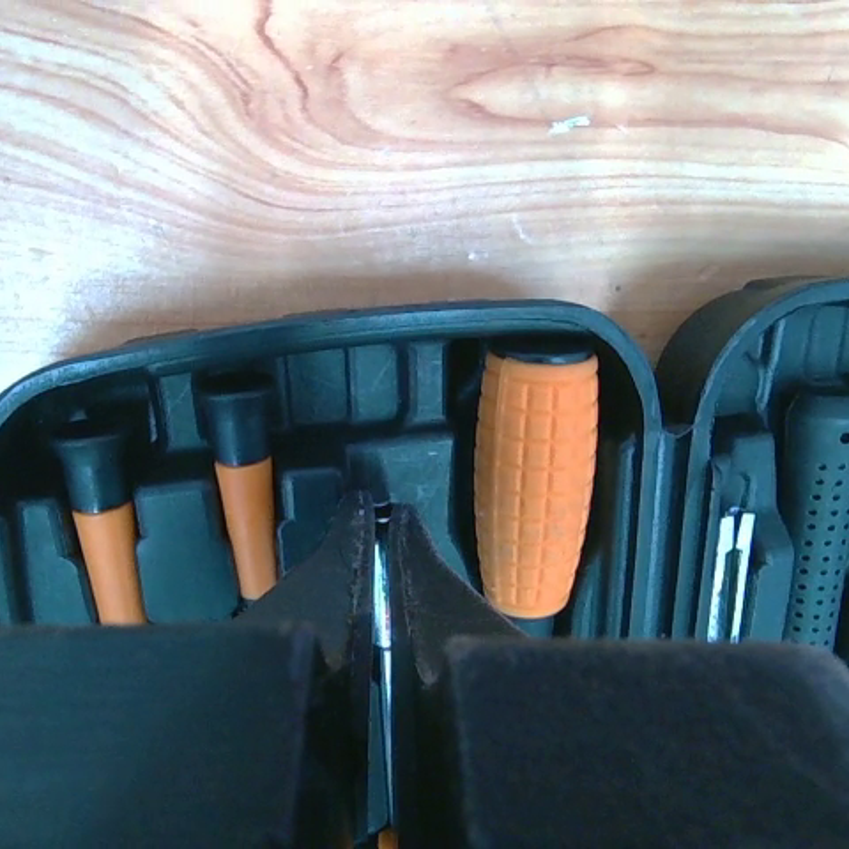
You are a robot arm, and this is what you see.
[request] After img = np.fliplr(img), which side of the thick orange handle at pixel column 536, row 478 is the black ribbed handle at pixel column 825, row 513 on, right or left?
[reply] left
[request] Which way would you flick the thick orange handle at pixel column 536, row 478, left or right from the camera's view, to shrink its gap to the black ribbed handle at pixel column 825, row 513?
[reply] right
